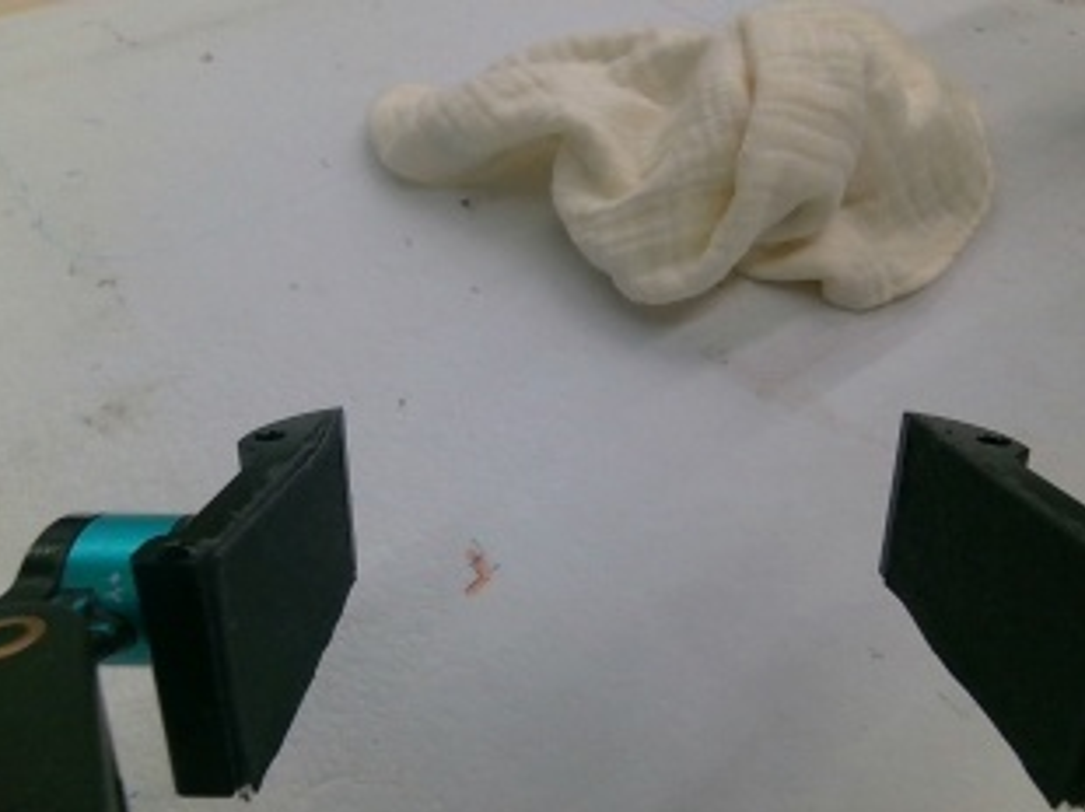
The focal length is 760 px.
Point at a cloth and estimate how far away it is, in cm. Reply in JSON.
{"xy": [761, 148], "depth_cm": 20.8}
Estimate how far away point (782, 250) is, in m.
0.23
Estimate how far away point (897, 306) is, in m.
0.23
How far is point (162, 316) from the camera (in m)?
0.22
